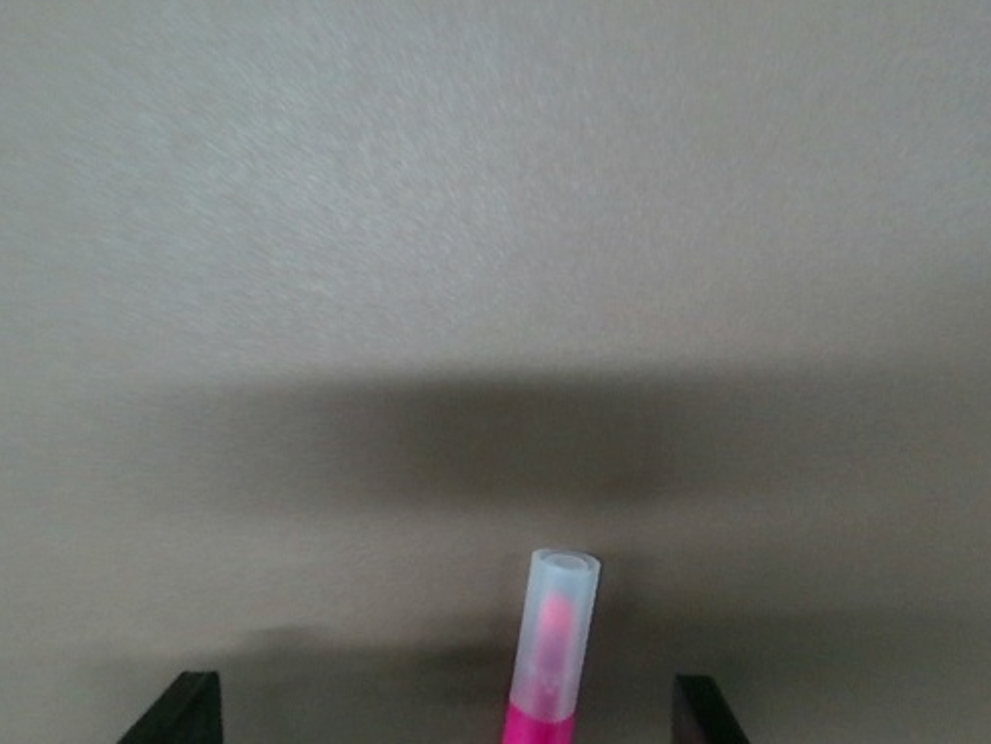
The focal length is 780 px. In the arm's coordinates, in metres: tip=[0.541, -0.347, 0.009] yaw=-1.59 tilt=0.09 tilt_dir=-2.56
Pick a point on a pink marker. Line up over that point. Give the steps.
Pink marker: at (552, 636)
Where the gripper would land: (449, 662)
Error right in the image ≈ 0.023 m
Error up in the image ≈ 0.009 m
Image right, in the arm's axes = (cos(yaw), sin(yaw)) = (cos(-1.59), sin(-1.59)) = (-0.019, -1.000)
Image up, in the arm's axes = (-sin(yaw), cos(yaw)) = (1.000, -0.019)
Move = error right * image right + error up * image up = 0.023 * (-0.019, -1.000) + 0.009 * (1.000, -0.019) = (0.009, -0.023) m
New position = tip + move = (0.541, -0.347) + (0.009, -0.023) = (0.550, -0.370) m
Distance to move = sqrt(0.009^2 + (-0.023)^2) = 0.025 m
Lined up to begin with (within 0.02 m)? 0.025 >= 0.02, so no
